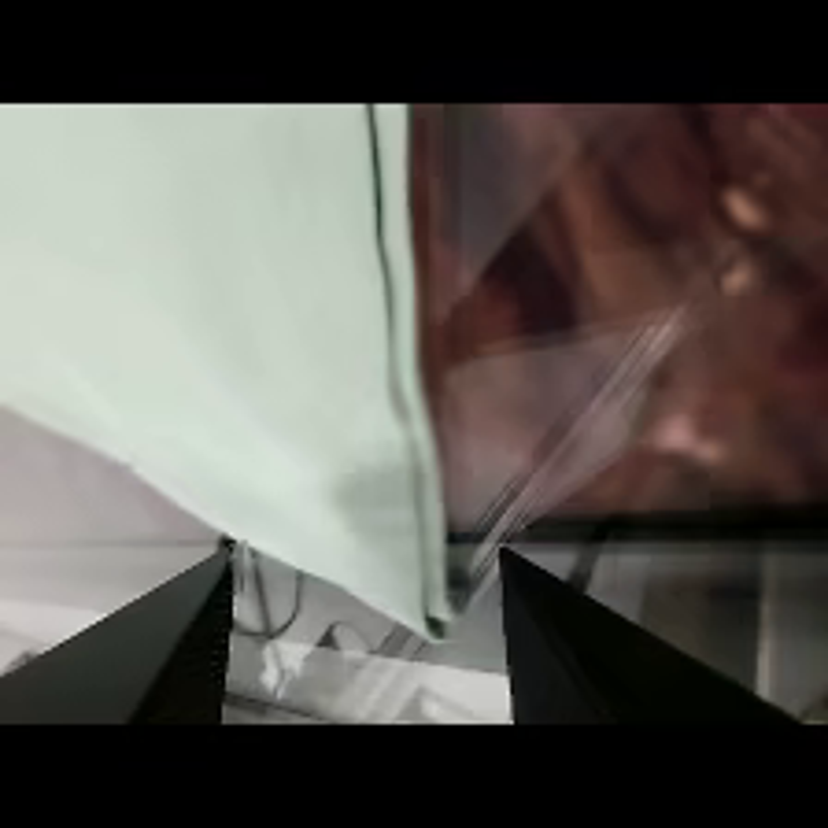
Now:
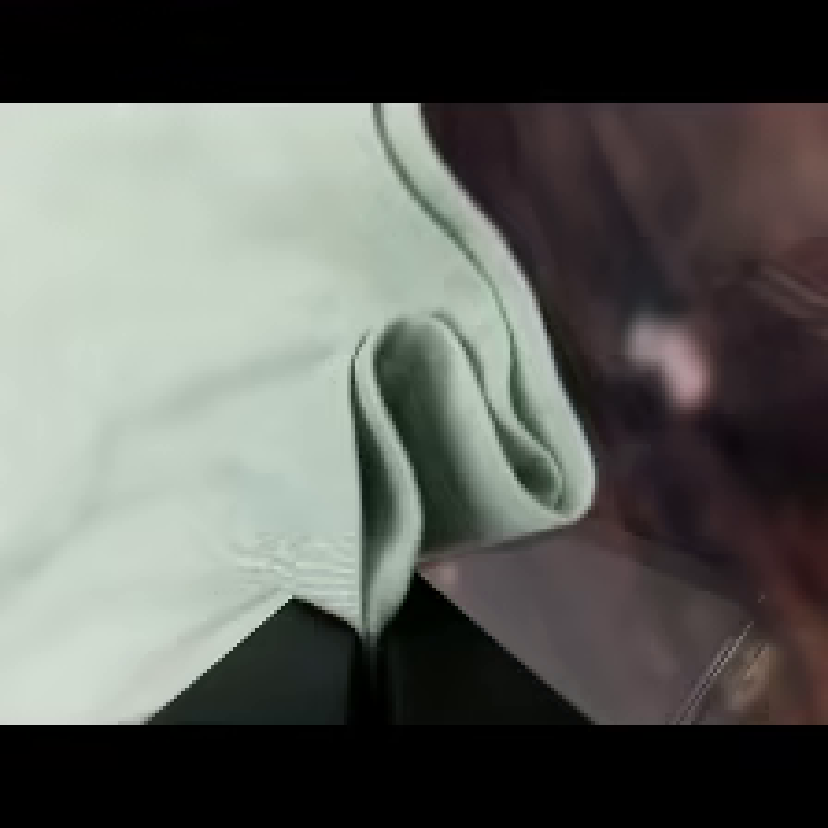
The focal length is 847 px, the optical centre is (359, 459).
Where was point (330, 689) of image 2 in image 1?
on the gripper
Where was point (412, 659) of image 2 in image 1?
on the gripper
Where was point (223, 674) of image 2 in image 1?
on the gripper
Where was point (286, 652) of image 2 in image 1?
on the gripper
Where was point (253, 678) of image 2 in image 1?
on the gripper
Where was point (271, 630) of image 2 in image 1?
on the gripper
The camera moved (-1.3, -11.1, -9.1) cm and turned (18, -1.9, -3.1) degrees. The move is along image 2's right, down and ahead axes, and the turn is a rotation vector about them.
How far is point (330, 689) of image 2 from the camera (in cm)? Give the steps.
Same point in image 1: it moves with the camera, so can't triangulate
Depth by eye ≈ 11.0 cm
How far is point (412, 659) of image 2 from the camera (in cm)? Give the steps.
Same point in image 1: it moves with the camera, so can't triangulate
Depth by eye ≈ 11.7 cm
